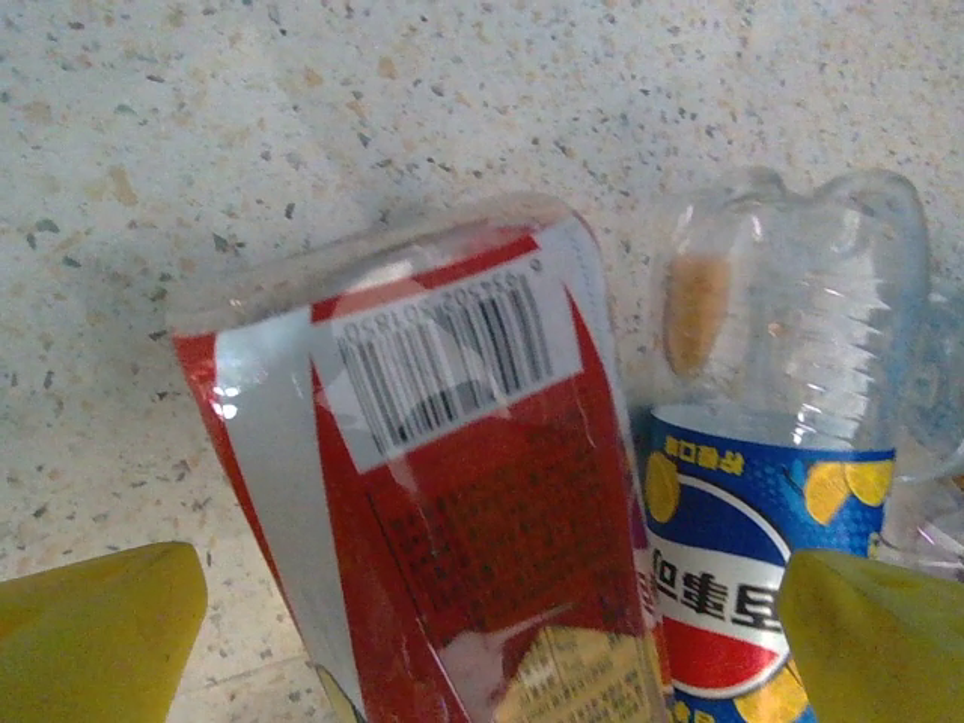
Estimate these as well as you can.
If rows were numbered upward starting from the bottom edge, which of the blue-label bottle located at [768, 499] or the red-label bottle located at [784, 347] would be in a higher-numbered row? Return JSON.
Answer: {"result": "the red-label bottle"}
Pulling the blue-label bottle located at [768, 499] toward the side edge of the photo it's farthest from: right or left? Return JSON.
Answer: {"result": "left"}
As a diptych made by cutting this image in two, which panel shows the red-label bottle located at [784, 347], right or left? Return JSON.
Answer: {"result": "right"}
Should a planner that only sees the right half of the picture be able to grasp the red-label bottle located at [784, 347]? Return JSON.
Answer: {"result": "yes"}
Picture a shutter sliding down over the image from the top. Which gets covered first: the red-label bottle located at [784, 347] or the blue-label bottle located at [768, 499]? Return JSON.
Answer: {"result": "the red-label bottle"}
